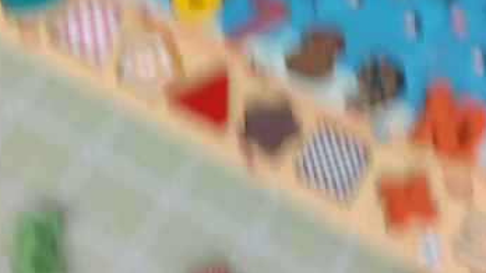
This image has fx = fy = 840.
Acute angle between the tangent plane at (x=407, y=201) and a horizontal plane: 8°
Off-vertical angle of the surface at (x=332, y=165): 86°
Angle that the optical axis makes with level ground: 75°
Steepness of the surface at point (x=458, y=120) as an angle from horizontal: 9°
